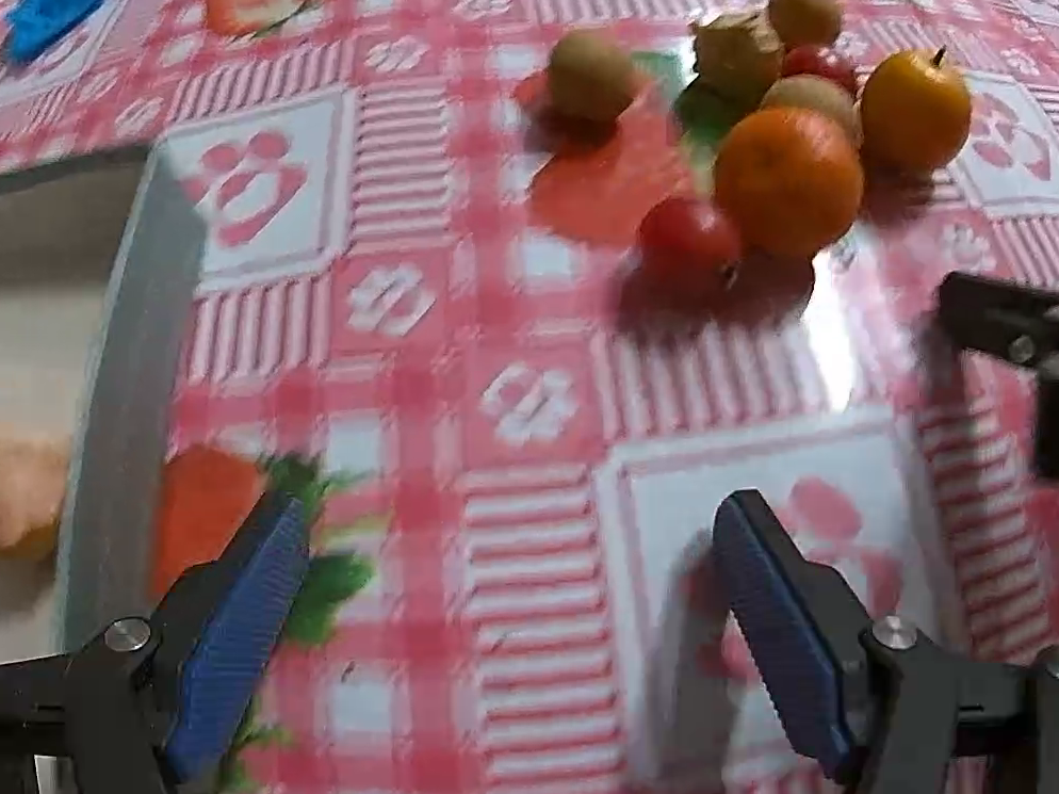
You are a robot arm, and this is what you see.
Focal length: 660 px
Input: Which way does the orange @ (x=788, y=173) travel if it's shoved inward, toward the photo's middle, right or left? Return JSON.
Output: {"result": "left"}
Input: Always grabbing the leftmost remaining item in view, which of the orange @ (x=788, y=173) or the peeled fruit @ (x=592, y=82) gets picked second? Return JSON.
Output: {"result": "the orange"}
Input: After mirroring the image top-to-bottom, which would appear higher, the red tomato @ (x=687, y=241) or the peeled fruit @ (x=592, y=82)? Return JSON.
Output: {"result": "the red tomato"}
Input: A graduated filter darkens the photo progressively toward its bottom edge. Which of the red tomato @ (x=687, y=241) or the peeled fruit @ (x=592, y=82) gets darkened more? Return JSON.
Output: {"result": "the red tomato"}
